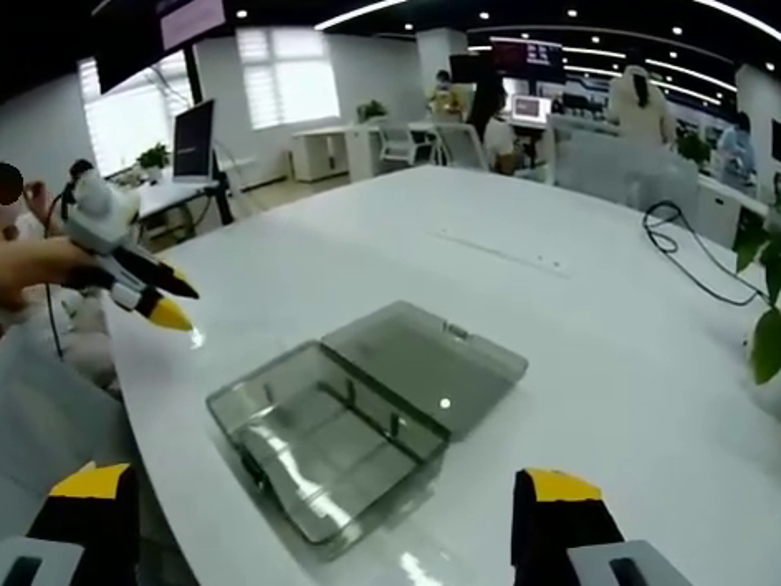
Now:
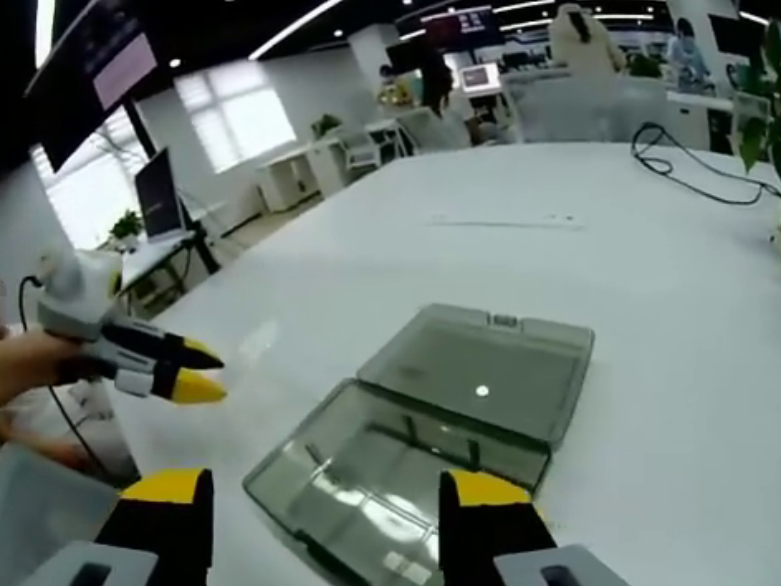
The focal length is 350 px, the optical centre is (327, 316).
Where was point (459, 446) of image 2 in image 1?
[384, 417]
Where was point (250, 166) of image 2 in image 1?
[288, 130]
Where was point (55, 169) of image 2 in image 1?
[102, 91]
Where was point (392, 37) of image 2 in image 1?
[460, 45]
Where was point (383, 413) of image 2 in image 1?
[333, 375]
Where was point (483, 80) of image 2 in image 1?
[534, 112]
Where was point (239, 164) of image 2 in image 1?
[277, 125]
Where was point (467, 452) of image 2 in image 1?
[389, 424]
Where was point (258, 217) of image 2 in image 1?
[283, 181]
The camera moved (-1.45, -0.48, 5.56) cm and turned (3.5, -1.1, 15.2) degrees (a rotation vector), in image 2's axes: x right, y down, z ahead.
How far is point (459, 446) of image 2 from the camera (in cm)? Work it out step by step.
Same point in image 1: (384, 417)
Lens distortion: too large to triangulate
Estimated depth ≈ 21.1 cm
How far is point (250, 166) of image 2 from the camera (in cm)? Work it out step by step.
Same point in image 1: (288, 130)
Lens distortion: too large to triangulate
Estimated depth ≈ 473.4 cm
